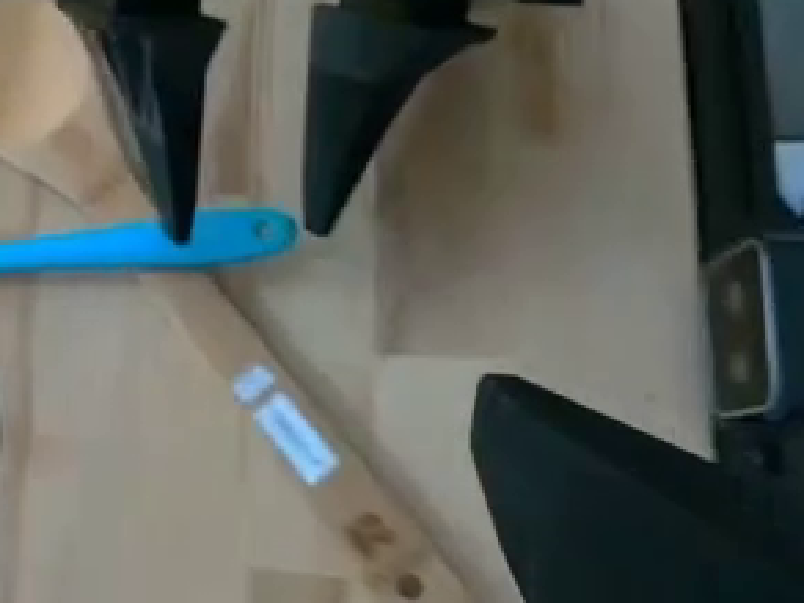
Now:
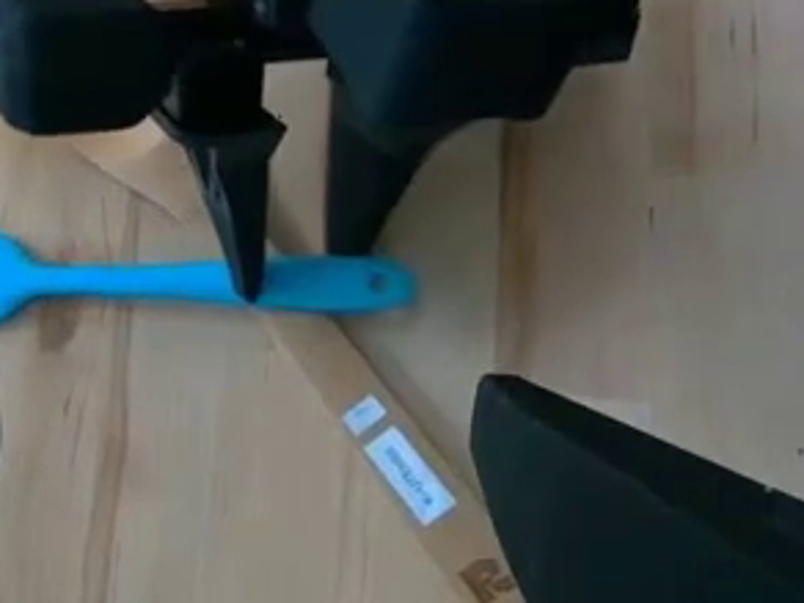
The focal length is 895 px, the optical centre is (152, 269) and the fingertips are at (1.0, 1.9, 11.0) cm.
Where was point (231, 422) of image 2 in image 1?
[128, 395]
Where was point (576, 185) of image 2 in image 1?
[448, 154]
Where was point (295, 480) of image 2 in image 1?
[190, 448]
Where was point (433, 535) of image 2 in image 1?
[319, 494]
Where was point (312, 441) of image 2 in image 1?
[207, 411]
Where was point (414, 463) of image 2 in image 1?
[301, 426]
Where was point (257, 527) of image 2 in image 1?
[155, 496]
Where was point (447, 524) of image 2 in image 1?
[332, 483]
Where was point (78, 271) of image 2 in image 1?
out of view
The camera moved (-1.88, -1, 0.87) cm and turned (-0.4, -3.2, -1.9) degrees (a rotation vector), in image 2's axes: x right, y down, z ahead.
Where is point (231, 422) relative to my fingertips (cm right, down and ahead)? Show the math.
In image 1: (128, 395)
Lens distortion: small
Corrected for the turn = (128, 395) rotated by (0.4, 3.2, 1.9) degrees = (174, 389)
Disparity in x = 174 - 231 = -57 px
Pixels from centre = 174 - 152 = 22 px
Depth = (focal length * move right - pixels from centre * move ahead) / disparity = (895 * (-1.88) - 22 * 0.87) / (-57) = (-1682.6 - 19.14) / (-57) = -1701.74 / (-57) = 29.9 cm
Right of the camera = (x - centre x) * depth / focal length = (231 - 152) * 29.9 / 895 = 2.6 cm
Down from the camera = (y - centre y) * depth / focal length = (422 - 269) * 29.9 / 895 = 5.1 cm
From the fingertips = (right, down, depth) - fingertips = (2.6, 5.1, 29.9) - (1.0, 1.9, 11.0) = (1.6, 3.2, 18.9) cm
Between the fingers? no
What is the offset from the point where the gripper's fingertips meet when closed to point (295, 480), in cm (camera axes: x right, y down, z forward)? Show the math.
In image 1: (190, 448)
Lens distortion: small
Corrected for the turn = (190, 448) rotated by (0.4, 3.2, 1.9) degrees = (234, 444)
Disparity in x = 234 - 295 = -61 px
Pixels from centre = 234 - 152 = 82 px
Depth = (focal length * move right - pixels from centre * move ahead) / disparity = (895 * (-1.88) - 82 * 0.87) / (-61) = (-1682.6 - 71.34) / (-61) = -1753.94 / (-61) = 28.8 cm
Right of the camera = (x - centre x) * depth / focal length = (295 - 152) * 28.8 / 895 = 4.6 cm
Down from the camera = (y - centre y) * depth / focal length = (480 - 269) * 28.8 / 895 = 6.8 cm
From the fingertips = (right, down, depth) - fingertips = (4.6, 6.8, 28.8) - (1.0, 1.9, 11.0) = (3.6, 4.9, 17.8) cm
Between the fingers? no
